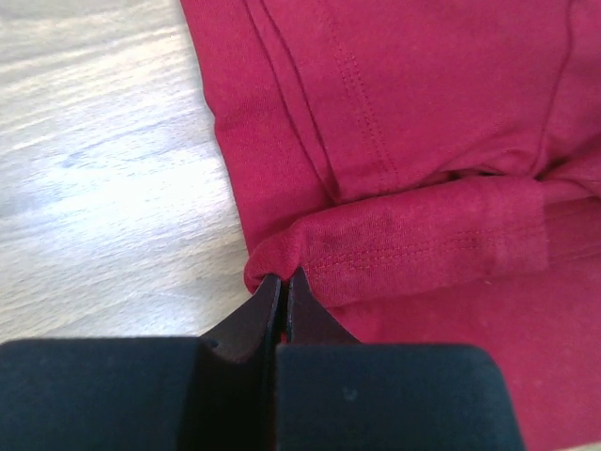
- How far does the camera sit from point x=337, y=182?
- 0.164 meters
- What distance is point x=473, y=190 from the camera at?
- 0.158 meters
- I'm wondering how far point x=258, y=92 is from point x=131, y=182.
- 0.068 meters
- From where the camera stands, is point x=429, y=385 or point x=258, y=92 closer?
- point x=429, y=385
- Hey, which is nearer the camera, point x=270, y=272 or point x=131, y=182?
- point x=270, y=272
